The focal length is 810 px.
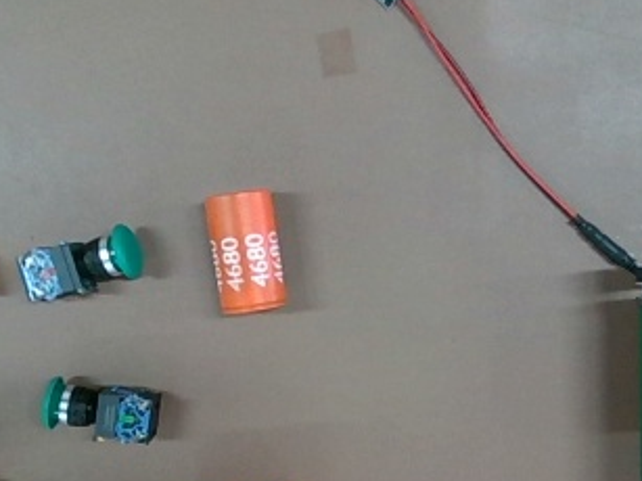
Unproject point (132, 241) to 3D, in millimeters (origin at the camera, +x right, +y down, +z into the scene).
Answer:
(-130, 2, 571)

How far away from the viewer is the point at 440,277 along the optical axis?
57.4 cm

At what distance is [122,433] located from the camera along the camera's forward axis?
0.56m

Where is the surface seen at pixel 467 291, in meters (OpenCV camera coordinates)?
(0.104, 0.037, 0.573)

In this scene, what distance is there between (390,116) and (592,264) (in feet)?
0.58

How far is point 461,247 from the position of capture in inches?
22.54

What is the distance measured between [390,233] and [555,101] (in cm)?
14.4

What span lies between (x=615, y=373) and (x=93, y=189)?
39.6 cm

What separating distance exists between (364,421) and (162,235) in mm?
199

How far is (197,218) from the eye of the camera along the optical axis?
0.59 metres

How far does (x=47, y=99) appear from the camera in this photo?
1.937 ft

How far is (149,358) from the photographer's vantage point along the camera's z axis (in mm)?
592

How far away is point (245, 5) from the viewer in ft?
1.90

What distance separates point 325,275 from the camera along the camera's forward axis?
581 mm

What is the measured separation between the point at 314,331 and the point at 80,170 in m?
0.20

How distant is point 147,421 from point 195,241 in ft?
0.43

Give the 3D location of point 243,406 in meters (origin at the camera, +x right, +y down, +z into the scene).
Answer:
(-0.057, 0.123, 0.588)

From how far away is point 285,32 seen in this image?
0.58 metres
